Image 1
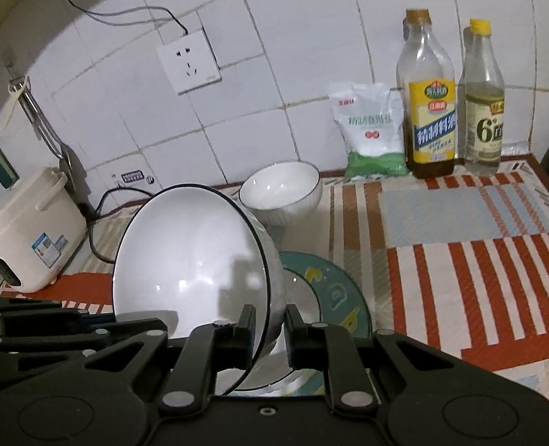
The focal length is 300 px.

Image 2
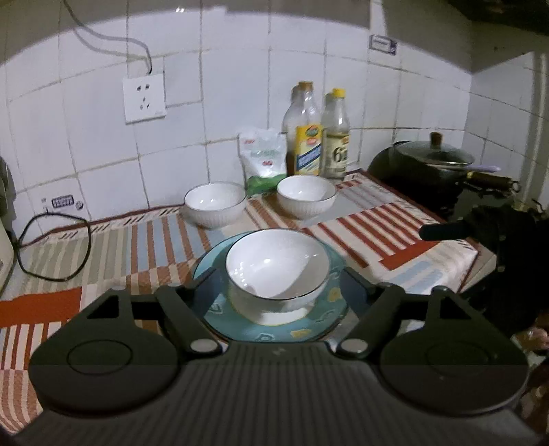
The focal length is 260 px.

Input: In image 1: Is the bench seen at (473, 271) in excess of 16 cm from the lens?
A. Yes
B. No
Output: A
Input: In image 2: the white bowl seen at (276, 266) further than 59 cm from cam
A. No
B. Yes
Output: A
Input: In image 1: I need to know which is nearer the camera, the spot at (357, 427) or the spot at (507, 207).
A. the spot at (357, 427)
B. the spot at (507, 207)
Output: A
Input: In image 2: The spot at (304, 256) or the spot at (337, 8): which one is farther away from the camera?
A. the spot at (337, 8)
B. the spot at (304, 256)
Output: A
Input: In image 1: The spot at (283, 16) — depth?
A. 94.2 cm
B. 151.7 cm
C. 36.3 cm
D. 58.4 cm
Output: C
